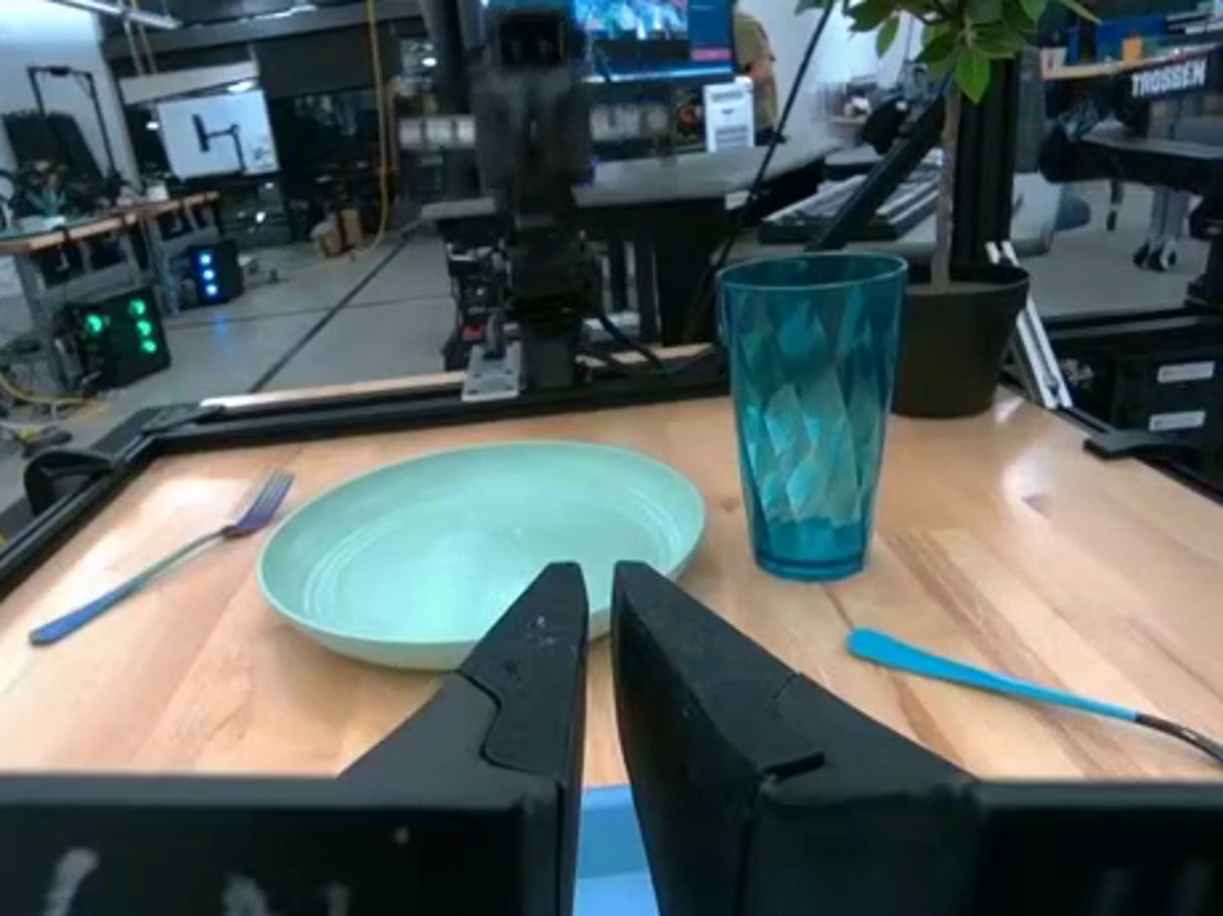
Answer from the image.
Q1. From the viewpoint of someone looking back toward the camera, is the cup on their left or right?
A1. Left

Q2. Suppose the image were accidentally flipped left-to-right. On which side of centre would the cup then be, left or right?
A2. Left

